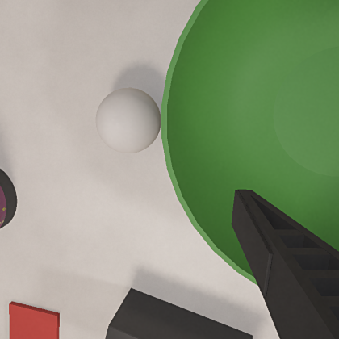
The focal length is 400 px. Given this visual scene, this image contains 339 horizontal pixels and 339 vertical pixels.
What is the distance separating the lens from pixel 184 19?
26.0 centimetres

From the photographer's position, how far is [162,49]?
0.875 feet

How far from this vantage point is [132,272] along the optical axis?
0.309m

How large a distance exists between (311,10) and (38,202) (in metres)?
0.234

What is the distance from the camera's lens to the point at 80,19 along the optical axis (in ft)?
0.898

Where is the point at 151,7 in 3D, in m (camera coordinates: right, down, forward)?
(-0.012, -0.107, 0.262)

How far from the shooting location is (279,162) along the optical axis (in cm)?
26.3

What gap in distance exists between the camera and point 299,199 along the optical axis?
10.28 inches

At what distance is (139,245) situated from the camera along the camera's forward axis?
0.303m

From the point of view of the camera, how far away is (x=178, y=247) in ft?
0.973

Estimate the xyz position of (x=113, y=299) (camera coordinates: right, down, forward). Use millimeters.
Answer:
(-45, 103, 318)
